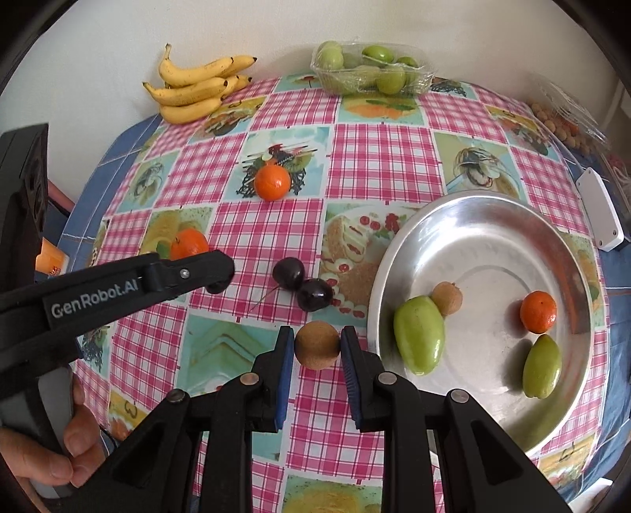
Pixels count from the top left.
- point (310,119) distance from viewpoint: 27.7cm
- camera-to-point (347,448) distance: 14.9cm
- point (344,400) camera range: 16.4cm
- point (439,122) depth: 24.2cm
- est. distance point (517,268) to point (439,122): 20.8cm
